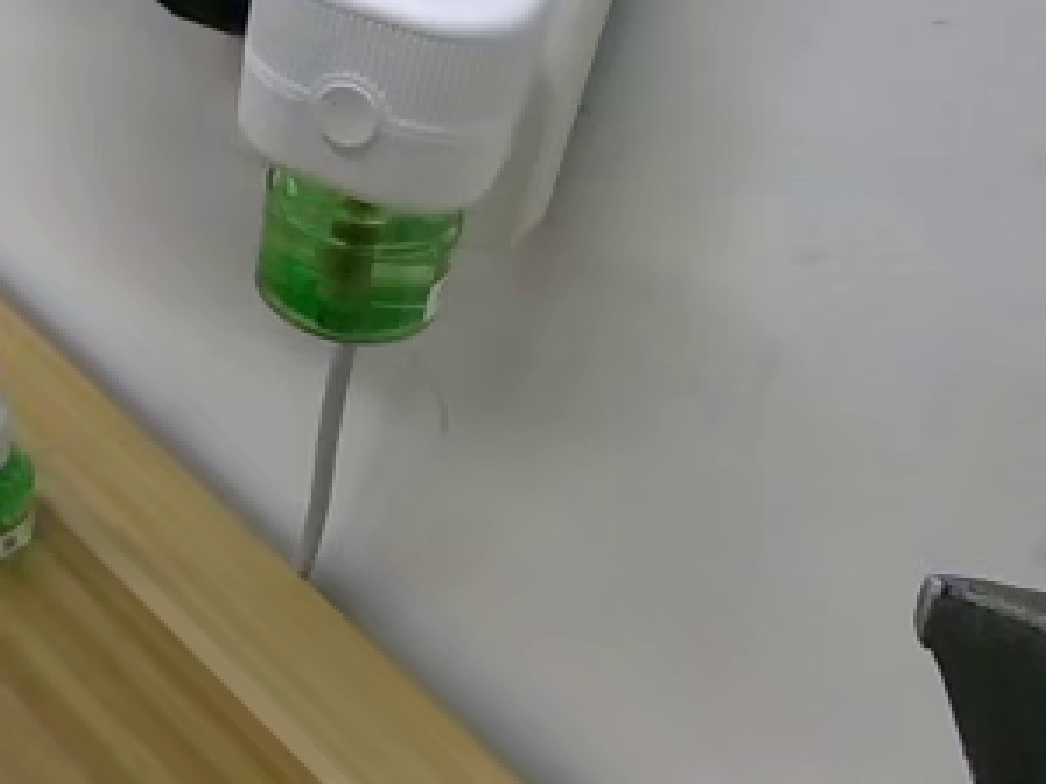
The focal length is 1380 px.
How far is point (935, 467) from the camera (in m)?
0.284
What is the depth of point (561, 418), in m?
0.359
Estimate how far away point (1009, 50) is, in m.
0.237
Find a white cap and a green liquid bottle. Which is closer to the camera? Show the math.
White cap: at (400, 5), depth ≈ 25.2 cm
Green liquid bottle: at (355, 271), depth ≈ 29.8 cm
Compare the depths: 25.2 < 29.8
Answer: white cap
